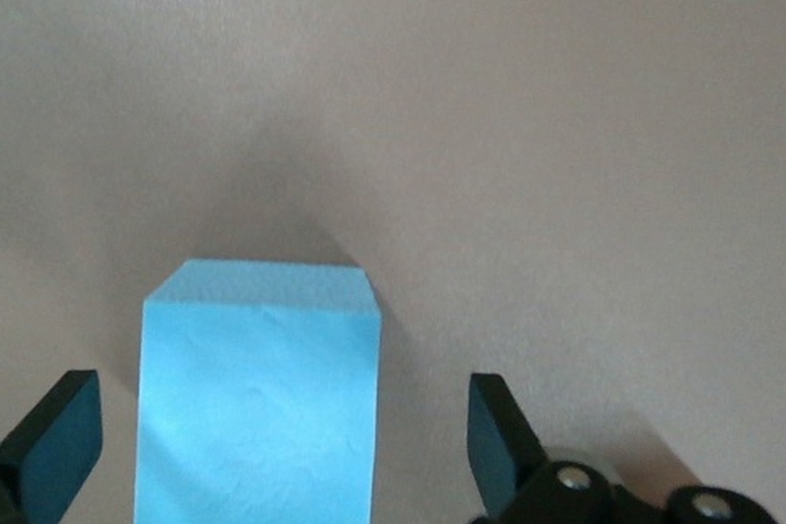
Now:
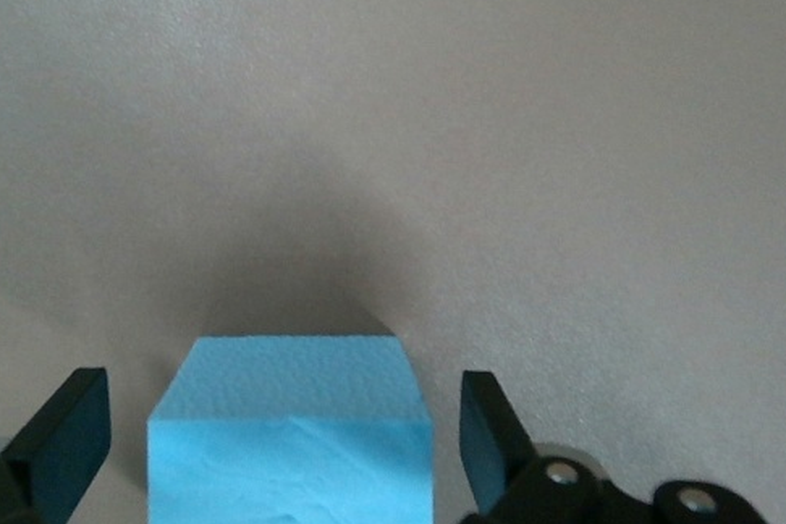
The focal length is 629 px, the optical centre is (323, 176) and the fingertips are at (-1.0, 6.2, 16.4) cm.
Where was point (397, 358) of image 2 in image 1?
[359, 281]
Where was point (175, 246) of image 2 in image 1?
[170, 180]
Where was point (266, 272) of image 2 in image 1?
[250, 205]
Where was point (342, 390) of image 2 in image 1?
[308, 294]
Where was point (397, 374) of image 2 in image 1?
[357, 289]
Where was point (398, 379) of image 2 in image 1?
[357, 291]
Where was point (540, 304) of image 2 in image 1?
[490, 248]
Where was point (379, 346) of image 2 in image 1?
[345, 273]
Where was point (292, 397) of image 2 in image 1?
[266, 295]
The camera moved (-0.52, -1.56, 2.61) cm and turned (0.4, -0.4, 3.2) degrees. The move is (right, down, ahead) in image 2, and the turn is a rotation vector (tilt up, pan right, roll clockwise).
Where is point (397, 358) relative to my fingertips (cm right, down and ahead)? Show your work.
Match in image 1: (359, 281)
Lens distortion: small
Without the rotation = (359, 281) rotated by (-0.4, 0.4, -3.2) degrees = (369, 283)
Disparity in y = 283 - 358 = -75 px
Pixels from centre = 283 - 176 = 107 px
Depth = (focal length * move down - pixels from centre * move ahead) / disparity = (629 * (-1.56) - 107 * 2.61) / (-75) = (-981.24 - 279.27) / (-75) = -1260.51 / (-75) = 16.8 cm
Right of the camera = (x - centre x) * depth / focal length = (397 - 323) * 16.8 / 629 = 2.0 cm
Down from the camera = (y - centre y) * depth / focal length = (358 - 176) * 16.8 / 629 = 4.9 cm
Offset = (right, down, depth) - fingertips = (2.0, 4.9, 16.8) - (-1.0, 6.2, 16.4) = (3.0, -1.3, 0.4) cm
Would closing now pinch that exact spot? maybe
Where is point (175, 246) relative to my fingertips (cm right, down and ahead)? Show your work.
Match in image 1: (170, 180)
Lens distortion: small
Without the rotation = (170, 180) rotated by (-0.4, 0.4, -3.2) degrees = (175, 193)
Disparity in y = 193 - 246 = -53 px
Pixels from centre = 193 - 176 = 17 px
Depth = (focal length * move down - pixels from centre * move ahead) / disparity = (629 * (-1.56) - 17 * 2.61) / (-53) = (-981.24 - 44.37) / (-53) = -1025.61 / (-53) = 19.4 cm
Right of the camera = (x - centre x) * depth / focal length = (175 - 323) * 19.4 / 629 = -4.6 cm
Down from the camera = (y - centre y) * depth / focal length = (246 - 176) * 19.4 / 629 = 2.2 cm
Offset = (right, down, depth) - fingertips = (-4.6, 2.2, 19.4) - (-1.0, 6.2, 16.4) = (-3.6, -4.0, 3.0) cm
Would closing now pinch that exact spot? no
